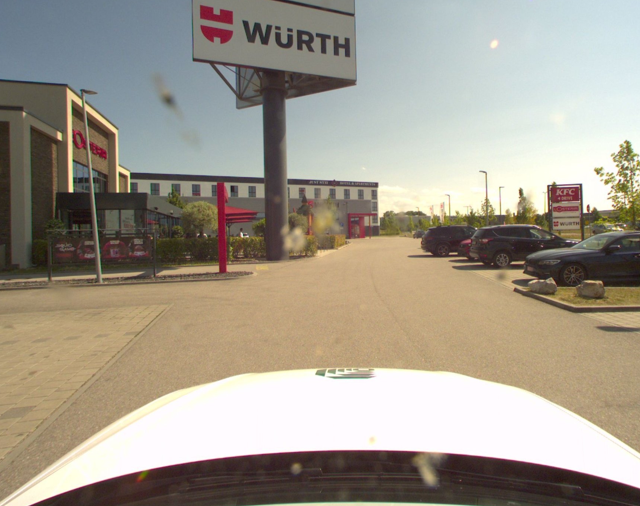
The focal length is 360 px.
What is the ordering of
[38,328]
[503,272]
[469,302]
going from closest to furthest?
[38,328], [469,302], [503,272]

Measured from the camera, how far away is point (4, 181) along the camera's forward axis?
16477 mm

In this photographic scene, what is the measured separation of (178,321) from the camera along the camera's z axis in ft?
21.6

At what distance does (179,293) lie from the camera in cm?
954

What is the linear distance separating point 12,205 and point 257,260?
1098cm

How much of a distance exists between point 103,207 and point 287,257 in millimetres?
10509

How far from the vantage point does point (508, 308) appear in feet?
22.8

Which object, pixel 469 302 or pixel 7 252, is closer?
pixel 469 302

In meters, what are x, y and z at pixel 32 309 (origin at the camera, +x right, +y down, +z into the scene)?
(-6.03, 1.15, 8.07)

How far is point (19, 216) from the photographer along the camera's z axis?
16.7 metres

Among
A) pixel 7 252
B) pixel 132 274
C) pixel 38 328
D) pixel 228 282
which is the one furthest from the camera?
pixel 7 252

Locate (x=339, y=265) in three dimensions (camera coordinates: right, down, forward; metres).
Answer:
(0.91, 0.53, 15.81)

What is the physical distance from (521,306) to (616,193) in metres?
15.0

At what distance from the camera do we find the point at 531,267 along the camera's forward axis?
10.1m

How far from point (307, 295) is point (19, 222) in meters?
15.3

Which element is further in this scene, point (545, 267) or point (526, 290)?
point (545, 267)

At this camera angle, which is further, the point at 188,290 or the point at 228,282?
the point at 228,282

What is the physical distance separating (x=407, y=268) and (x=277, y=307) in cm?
798

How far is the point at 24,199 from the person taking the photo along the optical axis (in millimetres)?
16732

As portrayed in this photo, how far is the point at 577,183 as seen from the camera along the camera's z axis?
2557cm

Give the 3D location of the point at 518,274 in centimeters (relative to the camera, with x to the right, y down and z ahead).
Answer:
(675, 71, 1188)

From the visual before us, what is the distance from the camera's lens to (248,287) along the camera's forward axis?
10207 mm

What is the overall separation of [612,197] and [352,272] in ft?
47.1
